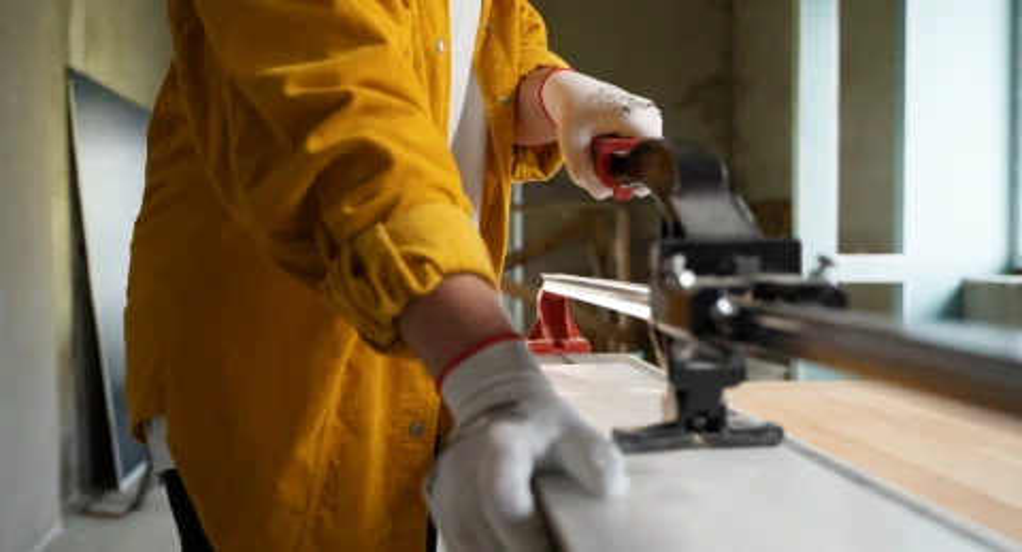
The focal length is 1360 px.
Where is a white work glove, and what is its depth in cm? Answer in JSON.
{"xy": [595, 120], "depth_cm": 132.7}
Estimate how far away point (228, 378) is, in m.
1.17
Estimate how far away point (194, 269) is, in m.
1.18
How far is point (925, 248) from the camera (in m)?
2.77
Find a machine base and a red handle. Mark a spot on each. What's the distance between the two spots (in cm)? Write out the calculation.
Machine base: pixel (697, 437), depth ~ 113.3 cm
Red handle: pixel (607, 160), depth ~ 125.0 cm
Offset across the image ~ 24.9 cm
Depth offset = 125.0 - 113.3 = 11.7 cm
Total distance = sqrt(offset across the image**2 + depth offset**2) = sqrt(24.9**2 + 11.7**2) = 27.5 cm
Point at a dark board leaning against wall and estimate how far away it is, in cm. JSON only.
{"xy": [111, 235], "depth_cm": 321.1}
